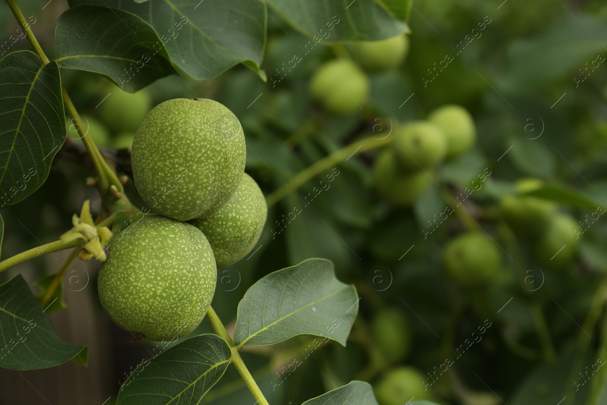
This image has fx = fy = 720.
- the cluster of green walnuts at (x=182, y=218) size along longest axis (metres): 0.085
- the green leaf at (x=297, y=306) depth from viewpoint (metres): 0.273
- true width of the green walnut at (x=189, y=158) (metres): 0.043
